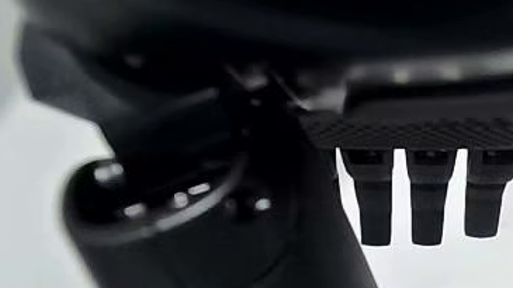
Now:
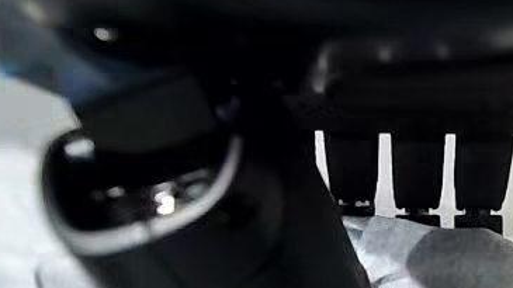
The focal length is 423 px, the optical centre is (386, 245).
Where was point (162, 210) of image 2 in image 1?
moved
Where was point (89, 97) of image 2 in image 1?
on the gripper
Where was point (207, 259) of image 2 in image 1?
on the gripper
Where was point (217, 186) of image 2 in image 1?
moved
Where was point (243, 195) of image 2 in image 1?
on the gripper
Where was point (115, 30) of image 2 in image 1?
on the gripper
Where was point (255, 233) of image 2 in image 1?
on the gripper
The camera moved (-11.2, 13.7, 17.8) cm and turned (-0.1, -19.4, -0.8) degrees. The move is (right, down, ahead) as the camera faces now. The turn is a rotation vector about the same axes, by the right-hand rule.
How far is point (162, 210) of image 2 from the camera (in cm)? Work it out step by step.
Same point in image 1: it moved, so can't triangulate
Estimated depth ≈ 4.8 cm
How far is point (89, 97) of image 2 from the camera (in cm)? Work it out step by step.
Same point in image 1: it moves with the camera, so can't triangulate
Estimated depth ≈ 4.5 cm
